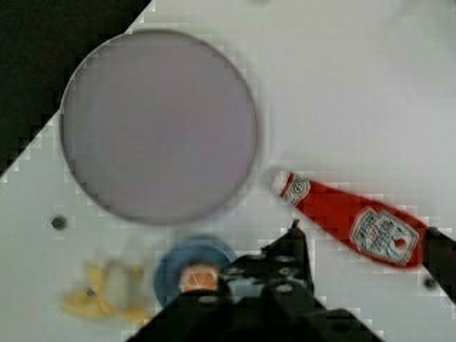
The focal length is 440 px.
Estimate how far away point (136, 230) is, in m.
0.55
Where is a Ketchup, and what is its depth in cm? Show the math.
Position in the image: (381, 231)
Endpoints: (339, 240), (357, 195)
Span in the image = sqrt((357 - 339)^2 + (240 - 195)^2) = 48 px
Actual span: about 5.8 cm
Distance = focal length * actual span / span in the image = 440 * 5.8 / 48 = 53.2 cm
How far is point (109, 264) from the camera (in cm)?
54.3
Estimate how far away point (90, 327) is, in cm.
54.1
